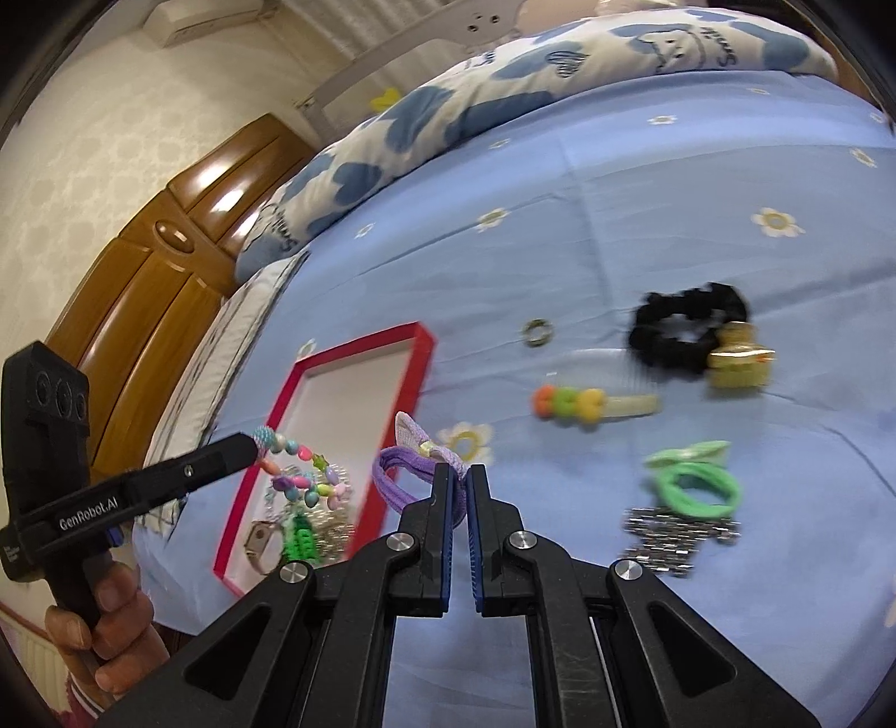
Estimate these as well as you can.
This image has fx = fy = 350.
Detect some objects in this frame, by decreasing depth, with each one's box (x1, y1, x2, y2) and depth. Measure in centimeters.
- red and white box: [213, 323, 435, 596], 35.5 cm
- brown wristwatch: [244, 521, 283, 576], 28.4 cm
- gold ring: [522, 319, 554, 348], 26.4 cm
- black scrunchie: [628, 283, 749, 374], 16.9 cm
- gold hair claw clip: [708, 321, 775, 389], 14.2 cm
- green beaded bracelet: [654, 462, 742, 520], 13.3 cm

